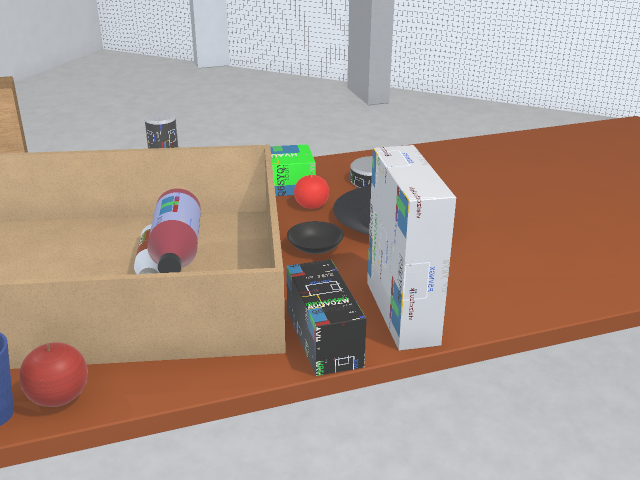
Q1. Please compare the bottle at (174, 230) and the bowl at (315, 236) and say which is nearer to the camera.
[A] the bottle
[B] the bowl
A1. [A] the bottle

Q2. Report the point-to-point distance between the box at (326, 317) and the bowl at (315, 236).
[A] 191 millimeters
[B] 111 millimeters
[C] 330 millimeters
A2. [C] 330 millimeters

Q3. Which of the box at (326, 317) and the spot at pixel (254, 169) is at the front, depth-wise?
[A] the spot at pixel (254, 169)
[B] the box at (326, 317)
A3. [B] the box at (326, 317)

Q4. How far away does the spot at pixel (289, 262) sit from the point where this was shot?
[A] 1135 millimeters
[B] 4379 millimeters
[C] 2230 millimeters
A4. [A] 1135 millimeters

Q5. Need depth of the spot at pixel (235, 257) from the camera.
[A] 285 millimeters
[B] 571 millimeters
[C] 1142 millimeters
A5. [C] 1142 millimeters

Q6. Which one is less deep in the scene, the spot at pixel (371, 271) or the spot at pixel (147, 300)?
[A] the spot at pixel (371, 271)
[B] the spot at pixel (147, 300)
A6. [B] the spot at pixel (147, 300)

